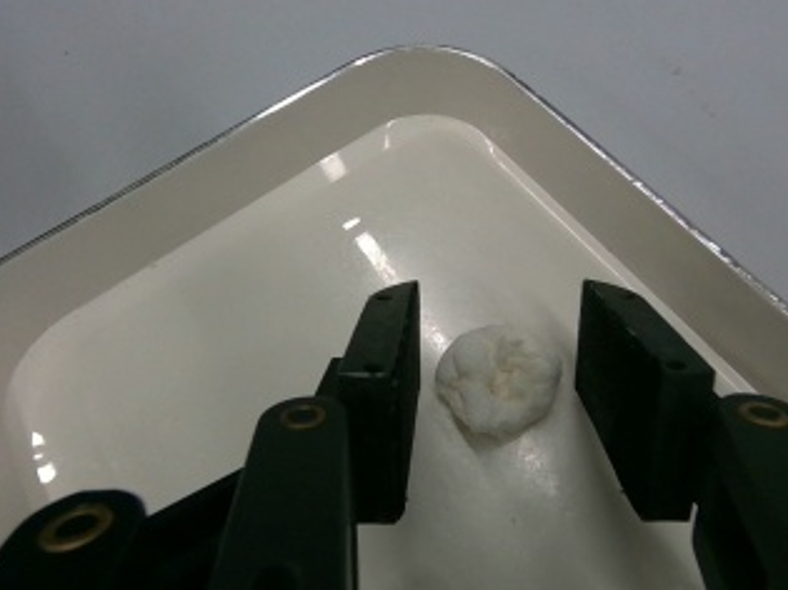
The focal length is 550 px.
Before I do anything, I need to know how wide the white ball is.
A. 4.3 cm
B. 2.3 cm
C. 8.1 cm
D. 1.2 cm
B
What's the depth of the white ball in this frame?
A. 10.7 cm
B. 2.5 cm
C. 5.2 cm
A
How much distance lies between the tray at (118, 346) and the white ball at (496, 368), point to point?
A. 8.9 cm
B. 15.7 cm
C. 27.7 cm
A
